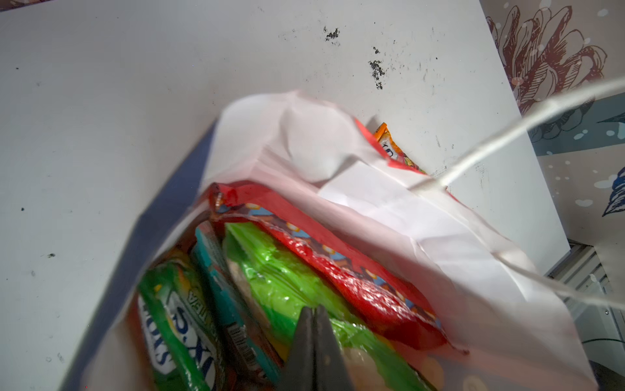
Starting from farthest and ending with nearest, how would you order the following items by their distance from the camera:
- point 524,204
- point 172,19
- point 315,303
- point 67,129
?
point 524,204
point 172,19
point 67,129
point 315,303

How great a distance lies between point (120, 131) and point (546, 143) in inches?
31.60

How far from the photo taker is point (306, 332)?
77mm

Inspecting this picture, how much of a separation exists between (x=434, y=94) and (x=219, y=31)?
0.37 metres

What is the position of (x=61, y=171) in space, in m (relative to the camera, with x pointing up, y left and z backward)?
(0.021, 0.295, -0.259)

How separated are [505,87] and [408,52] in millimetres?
234

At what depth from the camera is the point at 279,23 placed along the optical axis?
33.3 cm

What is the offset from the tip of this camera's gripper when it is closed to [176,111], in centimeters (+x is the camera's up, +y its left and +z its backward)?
(14.9, 17.8, -19.8)

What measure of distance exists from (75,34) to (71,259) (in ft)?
0.83

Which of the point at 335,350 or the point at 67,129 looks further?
the point at 67,129

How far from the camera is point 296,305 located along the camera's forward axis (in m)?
0.11

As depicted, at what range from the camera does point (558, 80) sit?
1.424 ft

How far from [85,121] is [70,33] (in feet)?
0.33

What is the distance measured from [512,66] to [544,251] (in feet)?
1.25

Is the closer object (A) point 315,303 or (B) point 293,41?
(A) point 315,303

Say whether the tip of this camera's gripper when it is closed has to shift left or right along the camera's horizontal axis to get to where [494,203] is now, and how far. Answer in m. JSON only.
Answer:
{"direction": "right", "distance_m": 0.359}

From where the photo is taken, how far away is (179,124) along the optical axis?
293 millimetres

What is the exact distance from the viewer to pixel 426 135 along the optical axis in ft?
1.29

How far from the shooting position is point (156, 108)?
0.29m

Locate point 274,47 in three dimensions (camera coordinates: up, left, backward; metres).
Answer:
(0.200, 0.055, -0.329)

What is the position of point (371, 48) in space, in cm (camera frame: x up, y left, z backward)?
(22.5, -10.2, -37.1)

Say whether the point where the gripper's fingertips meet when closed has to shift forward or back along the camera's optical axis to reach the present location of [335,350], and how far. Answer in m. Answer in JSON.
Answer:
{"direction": "back", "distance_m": 0.025}

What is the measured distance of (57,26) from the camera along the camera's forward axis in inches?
10.37

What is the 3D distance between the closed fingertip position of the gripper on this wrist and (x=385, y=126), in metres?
0.31

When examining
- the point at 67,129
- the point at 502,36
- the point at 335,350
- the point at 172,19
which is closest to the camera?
the point at 335,350

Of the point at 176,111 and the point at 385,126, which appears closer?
the point at 176,111

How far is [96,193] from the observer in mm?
267
